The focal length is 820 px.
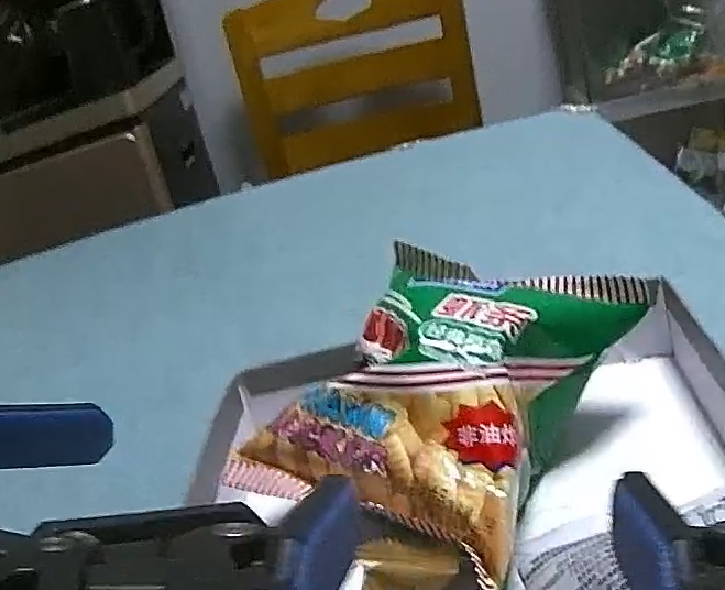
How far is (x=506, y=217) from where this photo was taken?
0.533 meters

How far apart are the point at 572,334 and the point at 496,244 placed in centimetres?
22.8

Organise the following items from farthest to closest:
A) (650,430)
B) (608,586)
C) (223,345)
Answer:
1. (223,345)
2. (650,430)
3. (608,586)

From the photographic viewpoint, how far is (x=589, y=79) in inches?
56.54

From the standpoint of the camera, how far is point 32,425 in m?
0.233

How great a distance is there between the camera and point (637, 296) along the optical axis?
30.9 centimetres

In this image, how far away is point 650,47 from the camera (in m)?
1.377

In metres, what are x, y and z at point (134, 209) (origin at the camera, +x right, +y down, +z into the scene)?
(-0.373, -0.137, 1.296)

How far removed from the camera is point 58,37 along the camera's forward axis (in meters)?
1.379

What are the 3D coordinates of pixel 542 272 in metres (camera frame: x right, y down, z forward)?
(0.099, -0.013, 0.444)

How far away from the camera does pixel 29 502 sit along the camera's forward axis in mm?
379

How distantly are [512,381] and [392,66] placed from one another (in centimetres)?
121.0

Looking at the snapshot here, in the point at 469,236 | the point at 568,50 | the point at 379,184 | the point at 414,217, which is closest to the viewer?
the point at 469,236

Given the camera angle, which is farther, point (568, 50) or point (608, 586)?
point (568, 50)

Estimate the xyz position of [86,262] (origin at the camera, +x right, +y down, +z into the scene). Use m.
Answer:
(-0.253, -0.029, 0.718)

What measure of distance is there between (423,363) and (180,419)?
19.8 centimetres

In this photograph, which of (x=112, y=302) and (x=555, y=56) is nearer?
(x=112, y=302)

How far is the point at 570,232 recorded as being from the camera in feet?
1.589

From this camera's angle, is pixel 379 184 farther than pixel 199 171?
No

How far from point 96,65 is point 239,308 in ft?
3.473

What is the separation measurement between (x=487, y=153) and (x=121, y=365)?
350 millimetres

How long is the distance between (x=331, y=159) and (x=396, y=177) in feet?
2.651

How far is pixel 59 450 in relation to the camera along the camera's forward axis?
0.241 meters
